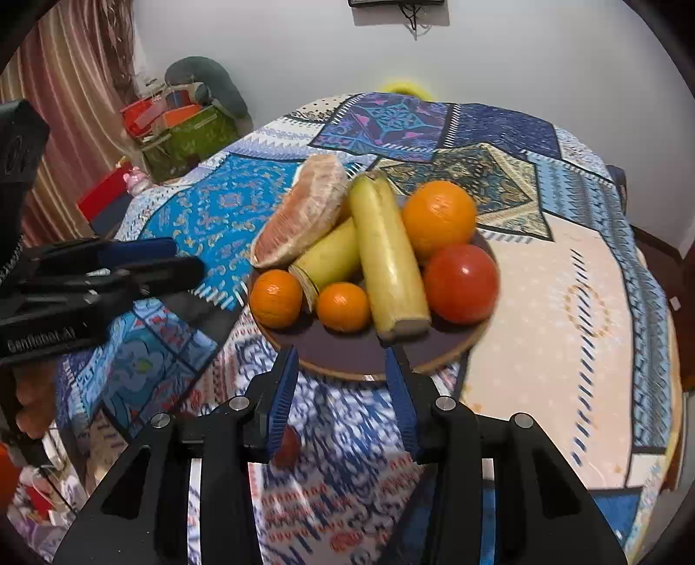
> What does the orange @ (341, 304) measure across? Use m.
0.03
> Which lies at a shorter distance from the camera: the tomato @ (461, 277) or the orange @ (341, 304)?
tomato
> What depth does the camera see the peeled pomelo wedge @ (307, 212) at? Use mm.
186
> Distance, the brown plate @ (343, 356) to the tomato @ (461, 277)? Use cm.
8
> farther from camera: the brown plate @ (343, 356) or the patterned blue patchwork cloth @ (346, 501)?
brown plate
